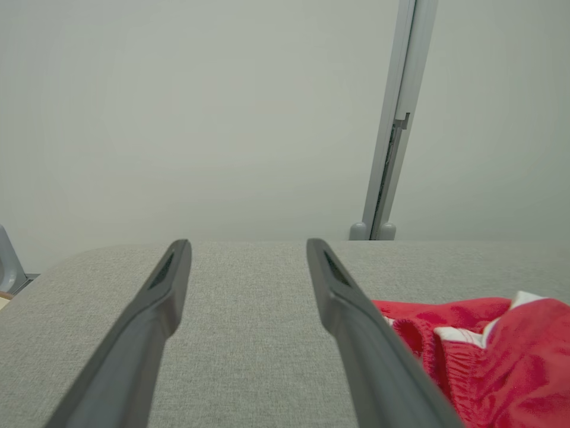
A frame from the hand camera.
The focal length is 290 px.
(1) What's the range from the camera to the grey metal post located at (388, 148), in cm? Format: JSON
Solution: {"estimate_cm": 71.8}
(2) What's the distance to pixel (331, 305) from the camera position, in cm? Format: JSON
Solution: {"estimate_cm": 8.3}
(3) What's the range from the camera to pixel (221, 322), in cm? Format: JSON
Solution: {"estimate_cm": 26.6}
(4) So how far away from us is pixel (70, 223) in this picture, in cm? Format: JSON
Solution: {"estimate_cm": 70.9}
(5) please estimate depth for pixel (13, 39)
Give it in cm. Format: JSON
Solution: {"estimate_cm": 53.3}
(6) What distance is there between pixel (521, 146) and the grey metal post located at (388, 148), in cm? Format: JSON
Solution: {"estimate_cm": 30.7}
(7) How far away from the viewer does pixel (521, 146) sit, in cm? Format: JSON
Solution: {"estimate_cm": 71.8}
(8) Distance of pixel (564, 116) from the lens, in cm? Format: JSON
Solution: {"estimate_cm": 69.4}
